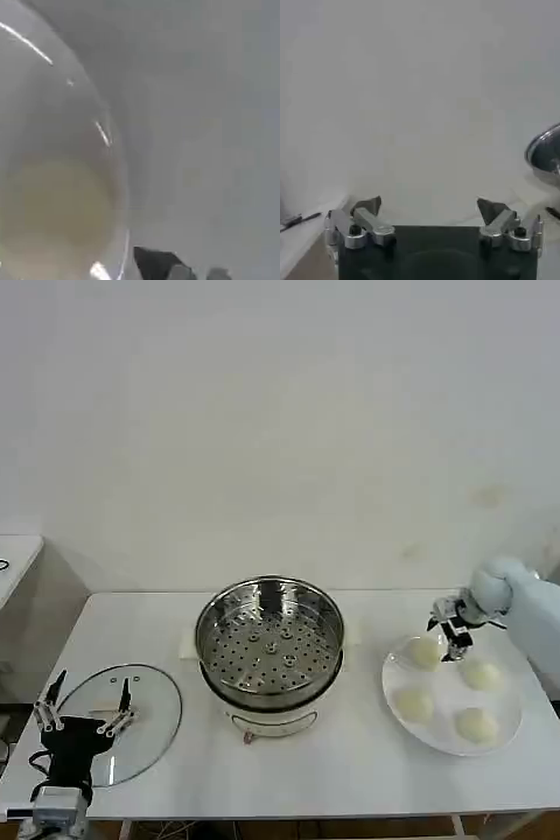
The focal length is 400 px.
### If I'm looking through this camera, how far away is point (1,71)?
I'd say 9.1 inches.

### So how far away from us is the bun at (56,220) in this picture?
10.2 inches or so.

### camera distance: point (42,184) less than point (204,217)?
Yes.

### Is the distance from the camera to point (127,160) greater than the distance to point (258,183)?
No.

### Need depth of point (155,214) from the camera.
Point (155,214) sits about 11.8 inches away.

